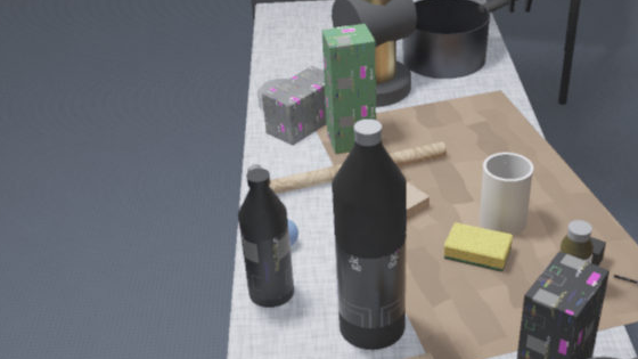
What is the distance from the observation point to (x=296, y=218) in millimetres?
1343

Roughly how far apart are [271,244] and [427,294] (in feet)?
0.764

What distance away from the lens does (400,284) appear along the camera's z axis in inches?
42.11

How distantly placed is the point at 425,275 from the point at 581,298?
0.322 metres

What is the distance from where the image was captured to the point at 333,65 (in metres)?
1.378

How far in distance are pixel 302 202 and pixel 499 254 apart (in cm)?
33.2

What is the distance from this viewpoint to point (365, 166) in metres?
0.972

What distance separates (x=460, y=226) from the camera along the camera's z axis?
1263 mm

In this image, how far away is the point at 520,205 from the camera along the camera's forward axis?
125.2 cm

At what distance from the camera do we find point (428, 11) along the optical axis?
1760mm

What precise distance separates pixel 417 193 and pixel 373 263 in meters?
0.335

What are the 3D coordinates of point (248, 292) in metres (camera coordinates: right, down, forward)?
(-0.096, 0.155, 1.195)

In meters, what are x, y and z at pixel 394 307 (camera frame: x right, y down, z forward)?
(0.094, 0.159, 1.081)

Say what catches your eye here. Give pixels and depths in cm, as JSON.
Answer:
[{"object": "bottle", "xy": [370, 242], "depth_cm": 100.8}, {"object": "pot", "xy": [457, 48], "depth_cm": 162.9}, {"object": "box", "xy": [348, 82], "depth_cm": 140.2}]

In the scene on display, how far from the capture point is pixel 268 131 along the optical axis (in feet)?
5.037
